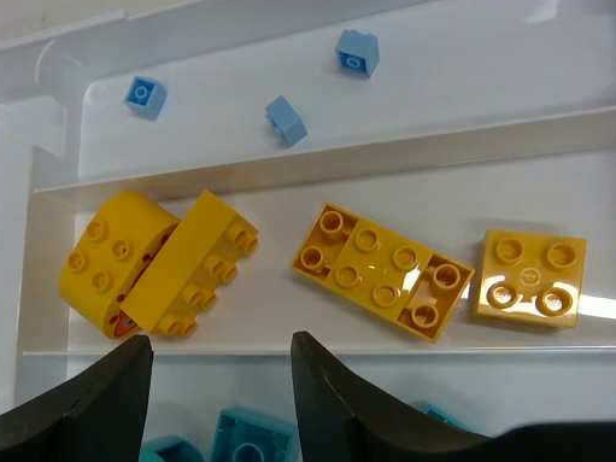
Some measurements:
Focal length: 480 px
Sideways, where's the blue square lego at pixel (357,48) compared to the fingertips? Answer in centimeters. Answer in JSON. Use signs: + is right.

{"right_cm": 5.8}

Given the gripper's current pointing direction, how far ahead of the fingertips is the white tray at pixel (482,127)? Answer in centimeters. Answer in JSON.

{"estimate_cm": 7.0}

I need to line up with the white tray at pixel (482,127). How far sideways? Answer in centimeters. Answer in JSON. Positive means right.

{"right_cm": 9.4}

